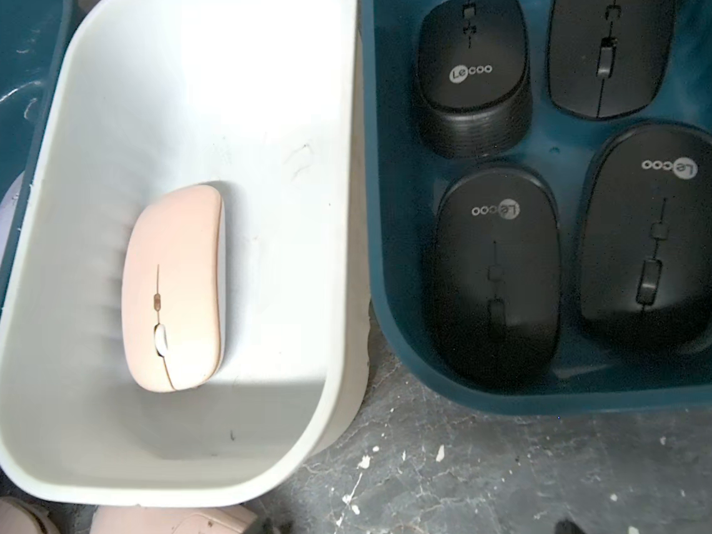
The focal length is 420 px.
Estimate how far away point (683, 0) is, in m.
0.213
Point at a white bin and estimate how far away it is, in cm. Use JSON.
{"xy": [210, 82], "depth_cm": 26.0}
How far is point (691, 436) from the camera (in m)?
0.177
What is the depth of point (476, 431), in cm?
19.5
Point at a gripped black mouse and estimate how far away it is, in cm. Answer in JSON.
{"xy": [659, 219], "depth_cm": 17.0}
